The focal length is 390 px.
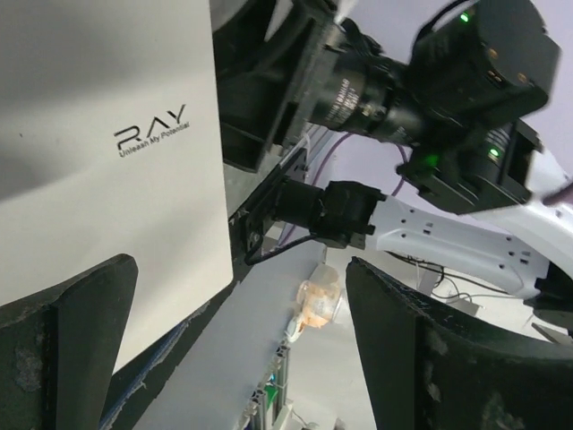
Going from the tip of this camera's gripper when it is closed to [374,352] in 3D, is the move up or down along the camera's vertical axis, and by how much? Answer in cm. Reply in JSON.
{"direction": "down", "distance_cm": 2.2}

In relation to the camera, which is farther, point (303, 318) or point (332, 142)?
point (303, 318)

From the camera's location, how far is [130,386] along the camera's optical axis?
0.37 m

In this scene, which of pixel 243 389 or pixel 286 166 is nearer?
pixel 286 166

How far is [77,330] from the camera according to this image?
0.10 meters

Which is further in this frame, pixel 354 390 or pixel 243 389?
pixel 354 390

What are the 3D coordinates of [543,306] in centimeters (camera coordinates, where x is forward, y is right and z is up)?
(43.6, 27.6, -9.9)

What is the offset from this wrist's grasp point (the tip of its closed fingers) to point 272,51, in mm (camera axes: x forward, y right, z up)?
(58, 11, 106)

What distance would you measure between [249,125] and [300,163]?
39.3 cm

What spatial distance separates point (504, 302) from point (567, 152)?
1.189 ft

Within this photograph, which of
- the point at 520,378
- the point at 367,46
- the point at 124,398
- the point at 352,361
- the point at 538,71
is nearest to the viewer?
the point at 520,378

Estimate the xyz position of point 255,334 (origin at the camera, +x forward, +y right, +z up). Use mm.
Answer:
(705, -58, -219)

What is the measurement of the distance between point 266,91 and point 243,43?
0.06 m

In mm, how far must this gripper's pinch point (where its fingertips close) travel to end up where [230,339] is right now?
478

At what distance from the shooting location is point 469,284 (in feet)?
2.86

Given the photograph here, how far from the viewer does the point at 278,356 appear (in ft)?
2.95

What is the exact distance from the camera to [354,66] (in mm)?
245

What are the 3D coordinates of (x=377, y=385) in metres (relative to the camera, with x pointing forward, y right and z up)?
(0.113, 0.026, -0.049)

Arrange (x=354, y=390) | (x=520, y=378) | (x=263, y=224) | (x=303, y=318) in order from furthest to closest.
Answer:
1. (x=354, y=390)
2. (x=303, y=318)
3. (x=263, y=224)
4. (x=520, y=378)

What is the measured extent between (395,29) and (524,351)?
2.230 feet

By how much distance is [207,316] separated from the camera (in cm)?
48.1

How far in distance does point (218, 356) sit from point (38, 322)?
1.716ft

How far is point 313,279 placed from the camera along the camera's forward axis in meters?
0.97

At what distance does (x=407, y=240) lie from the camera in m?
0.48

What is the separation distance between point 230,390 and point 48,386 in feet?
2.10

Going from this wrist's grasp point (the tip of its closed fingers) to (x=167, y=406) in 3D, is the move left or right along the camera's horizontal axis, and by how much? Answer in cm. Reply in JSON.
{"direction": "left", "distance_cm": 12.6}

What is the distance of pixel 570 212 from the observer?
0.33 m
